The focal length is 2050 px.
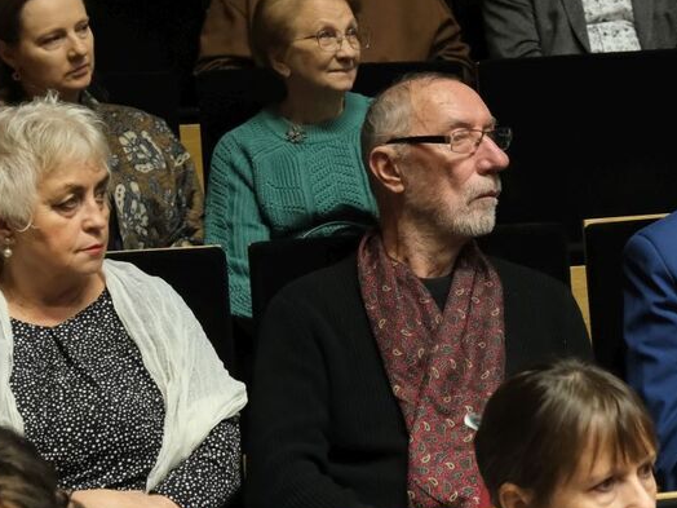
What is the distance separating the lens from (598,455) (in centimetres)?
182

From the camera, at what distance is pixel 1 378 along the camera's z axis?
2.38 meters

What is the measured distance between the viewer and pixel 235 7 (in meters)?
3.85

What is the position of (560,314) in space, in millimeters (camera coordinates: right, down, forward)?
(271, 75, 2503)

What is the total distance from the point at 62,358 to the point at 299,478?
0.33 meters

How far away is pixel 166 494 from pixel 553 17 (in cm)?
178

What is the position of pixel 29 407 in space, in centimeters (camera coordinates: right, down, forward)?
(-35, 18, 240)

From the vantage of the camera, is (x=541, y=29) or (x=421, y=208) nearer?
(x=421, y=208)

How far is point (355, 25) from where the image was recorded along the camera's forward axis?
317cm

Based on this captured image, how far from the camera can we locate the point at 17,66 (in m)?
3.04

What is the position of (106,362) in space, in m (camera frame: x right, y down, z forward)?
(-0.27, 0.13, 2.45)

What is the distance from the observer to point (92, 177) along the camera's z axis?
2.44 meters

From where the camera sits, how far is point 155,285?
8.35 ft

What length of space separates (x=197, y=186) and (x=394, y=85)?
519 mm

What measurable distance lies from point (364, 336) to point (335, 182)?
2.14 feet

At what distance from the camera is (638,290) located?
8.14 feet

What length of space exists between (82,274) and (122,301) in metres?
0.07

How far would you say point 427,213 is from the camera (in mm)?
2530

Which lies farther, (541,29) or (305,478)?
(541,29)

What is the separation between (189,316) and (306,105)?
2.23ft
